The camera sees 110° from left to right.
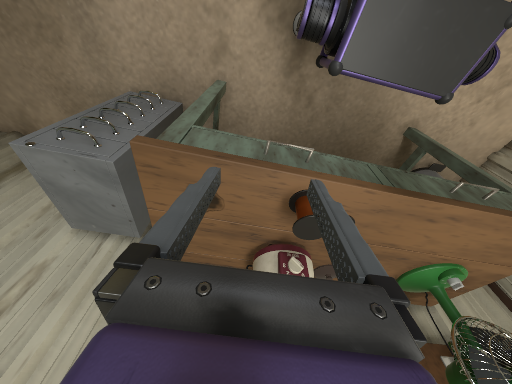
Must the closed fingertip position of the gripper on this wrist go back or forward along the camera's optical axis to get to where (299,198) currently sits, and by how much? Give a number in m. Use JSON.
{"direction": "forward", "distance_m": 0.247}

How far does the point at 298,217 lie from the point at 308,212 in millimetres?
25

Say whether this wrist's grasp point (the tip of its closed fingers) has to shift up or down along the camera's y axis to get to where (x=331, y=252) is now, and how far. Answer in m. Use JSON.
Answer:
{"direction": "down", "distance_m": 0.044}

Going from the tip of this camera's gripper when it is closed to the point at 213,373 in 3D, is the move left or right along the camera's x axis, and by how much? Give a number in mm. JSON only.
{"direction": "left", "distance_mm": 17}

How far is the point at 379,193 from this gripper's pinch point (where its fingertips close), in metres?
0.361

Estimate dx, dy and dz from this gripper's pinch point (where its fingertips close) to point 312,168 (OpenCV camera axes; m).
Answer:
(0.133, -0.049, 0.285)

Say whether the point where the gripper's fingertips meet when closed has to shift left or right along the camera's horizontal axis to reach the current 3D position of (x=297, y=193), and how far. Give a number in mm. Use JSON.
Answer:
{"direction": "right", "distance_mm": 86}

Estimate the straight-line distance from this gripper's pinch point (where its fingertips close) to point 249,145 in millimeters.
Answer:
326

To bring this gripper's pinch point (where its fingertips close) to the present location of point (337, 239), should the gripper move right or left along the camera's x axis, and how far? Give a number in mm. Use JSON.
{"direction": "right", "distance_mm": 37}

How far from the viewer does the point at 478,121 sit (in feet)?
3.357

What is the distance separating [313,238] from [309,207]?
7.0cm

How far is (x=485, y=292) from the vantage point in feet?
3.234

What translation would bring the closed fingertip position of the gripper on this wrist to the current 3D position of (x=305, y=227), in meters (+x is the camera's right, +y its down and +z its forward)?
(0.093, 0.082, 0.202)

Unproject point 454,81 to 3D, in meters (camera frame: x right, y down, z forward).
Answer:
(0.479, -0.267, 0.438)

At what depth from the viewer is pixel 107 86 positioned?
97.1 centimetres

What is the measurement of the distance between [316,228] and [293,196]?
3.43 inches

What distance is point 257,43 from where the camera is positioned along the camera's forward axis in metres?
0.833

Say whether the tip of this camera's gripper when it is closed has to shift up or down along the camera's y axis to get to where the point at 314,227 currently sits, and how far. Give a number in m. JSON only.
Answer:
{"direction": "down", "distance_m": 0.082}

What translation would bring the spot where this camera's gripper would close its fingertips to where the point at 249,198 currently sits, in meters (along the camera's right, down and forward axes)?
(-0.023, 0.025, 0.264)

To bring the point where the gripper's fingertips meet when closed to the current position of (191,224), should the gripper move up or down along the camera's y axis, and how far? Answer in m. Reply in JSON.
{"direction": "down", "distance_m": 0.028}
